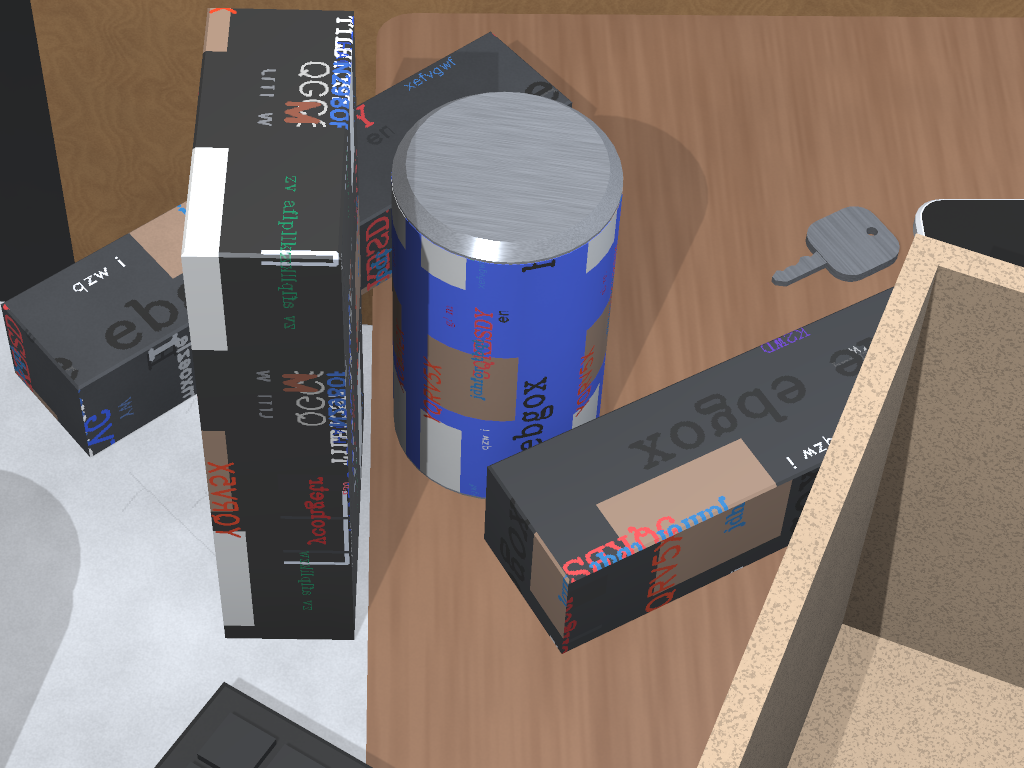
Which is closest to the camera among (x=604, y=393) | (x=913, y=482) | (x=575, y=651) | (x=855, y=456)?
(x=855, y=456)

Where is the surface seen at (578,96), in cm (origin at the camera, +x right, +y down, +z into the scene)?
(2.4, -10.4, 86.3)

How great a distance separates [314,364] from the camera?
2.010 ft

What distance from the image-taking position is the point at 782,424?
724 millimetres

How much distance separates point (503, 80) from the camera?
0.82 metres

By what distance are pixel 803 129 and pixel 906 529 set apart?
0.22 metres

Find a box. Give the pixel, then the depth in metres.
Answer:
(675,481), 0.710 metres

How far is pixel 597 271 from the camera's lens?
0.68m

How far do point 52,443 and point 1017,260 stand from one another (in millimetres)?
328

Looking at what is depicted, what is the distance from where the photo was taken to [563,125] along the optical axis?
685 millimetres

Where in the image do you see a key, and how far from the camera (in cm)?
[844,248], 81.7 cm

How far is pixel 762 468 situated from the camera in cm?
71.4

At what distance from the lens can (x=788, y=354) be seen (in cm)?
74.1

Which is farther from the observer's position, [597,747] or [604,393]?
[604,393]

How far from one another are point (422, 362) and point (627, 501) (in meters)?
0.07

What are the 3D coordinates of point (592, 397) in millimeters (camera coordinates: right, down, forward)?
(25, 4, 733)

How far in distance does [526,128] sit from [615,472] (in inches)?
4.21

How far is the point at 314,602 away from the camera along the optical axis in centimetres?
70.2

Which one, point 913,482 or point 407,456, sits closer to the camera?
point 913,482
